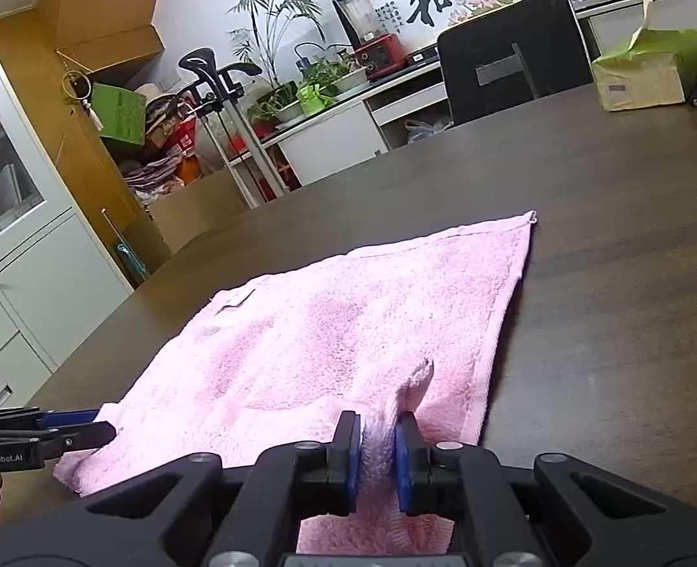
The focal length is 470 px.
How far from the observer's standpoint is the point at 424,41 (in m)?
1.967

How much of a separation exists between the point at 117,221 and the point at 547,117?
6.466ft

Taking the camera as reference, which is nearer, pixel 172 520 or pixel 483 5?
pixel 172 520

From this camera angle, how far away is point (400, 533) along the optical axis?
120 millimetres

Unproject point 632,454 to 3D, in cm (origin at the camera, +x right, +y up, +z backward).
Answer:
(9.0, -5.3, -12.6)

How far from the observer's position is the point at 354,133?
1.755m

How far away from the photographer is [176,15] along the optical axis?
2.308 meters

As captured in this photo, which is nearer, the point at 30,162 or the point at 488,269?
the point at 488,269

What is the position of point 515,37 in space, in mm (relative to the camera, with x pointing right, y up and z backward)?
(404, 622, -1033)

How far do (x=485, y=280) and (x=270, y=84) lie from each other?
7.257 feet

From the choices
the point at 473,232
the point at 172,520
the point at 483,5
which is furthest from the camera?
the point at 483,5

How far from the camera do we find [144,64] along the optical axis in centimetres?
245.5

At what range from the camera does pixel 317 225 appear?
0.547 metres

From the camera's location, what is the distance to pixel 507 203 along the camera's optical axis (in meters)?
0.340

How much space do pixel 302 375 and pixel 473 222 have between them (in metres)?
0.172

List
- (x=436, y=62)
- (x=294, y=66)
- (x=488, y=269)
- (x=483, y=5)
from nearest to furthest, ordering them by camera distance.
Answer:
1. (x=488, y=269)
2. (x=436, y=62)
3. (x=483, y=5)
4. (x=294, y=66)

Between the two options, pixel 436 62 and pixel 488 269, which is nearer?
pixel 488 269

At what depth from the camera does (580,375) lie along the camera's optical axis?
0.167m

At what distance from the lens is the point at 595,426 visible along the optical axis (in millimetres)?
144

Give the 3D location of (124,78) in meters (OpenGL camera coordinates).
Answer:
(-1.322, 1.210, -2.417)

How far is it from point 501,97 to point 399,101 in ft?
1.838

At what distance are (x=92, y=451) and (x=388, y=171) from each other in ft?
1.568

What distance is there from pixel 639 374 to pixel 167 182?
2.473 metres
